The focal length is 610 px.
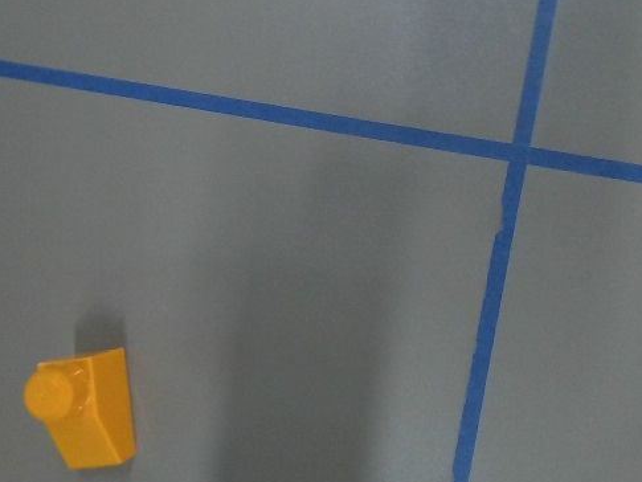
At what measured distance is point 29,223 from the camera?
1.246ft

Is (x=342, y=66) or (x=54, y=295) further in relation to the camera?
(x=54, y=295)

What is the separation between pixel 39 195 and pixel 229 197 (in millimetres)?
118

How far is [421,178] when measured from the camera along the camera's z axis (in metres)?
0.34

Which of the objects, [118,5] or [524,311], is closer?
[524,311]

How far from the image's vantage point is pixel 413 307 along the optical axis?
13.45 inches

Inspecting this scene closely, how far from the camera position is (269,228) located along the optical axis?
0.36m

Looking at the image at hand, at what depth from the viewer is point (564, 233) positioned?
330 mm

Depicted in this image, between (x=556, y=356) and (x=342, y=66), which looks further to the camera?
(x=342, y=66)

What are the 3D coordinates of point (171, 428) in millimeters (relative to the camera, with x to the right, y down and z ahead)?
(-87, 109, 362)

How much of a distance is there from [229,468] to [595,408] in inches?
8.17

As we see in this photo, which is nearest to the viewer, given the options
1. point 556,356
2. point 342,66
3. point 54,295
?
point 556,356

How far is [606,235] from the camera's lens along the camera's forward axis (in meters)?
0.33

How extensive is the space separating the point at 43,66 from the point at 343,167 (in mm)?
194

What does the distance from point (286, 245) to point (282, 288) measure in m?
0.02

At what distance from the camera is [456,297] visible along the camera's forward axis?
338 mm

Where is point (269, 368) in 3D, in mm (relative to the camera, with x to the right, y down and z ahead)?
(-29, 73, 354)

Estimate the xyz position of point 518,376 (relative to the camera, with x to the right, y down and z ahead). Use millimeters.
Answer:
(109, 75, 331)

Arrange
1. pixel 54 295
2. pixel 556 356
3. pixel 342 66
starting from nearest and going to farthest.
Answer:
pixel 556 356 → pixel 342 66 → pixel 54 295

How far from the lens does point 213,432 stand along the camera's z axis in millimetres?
358

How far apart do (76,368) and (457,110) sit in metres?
0.25

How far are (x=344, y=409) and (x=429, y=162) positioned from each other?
0.486 feet

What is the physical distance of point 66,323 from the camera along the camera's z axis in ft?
1.23
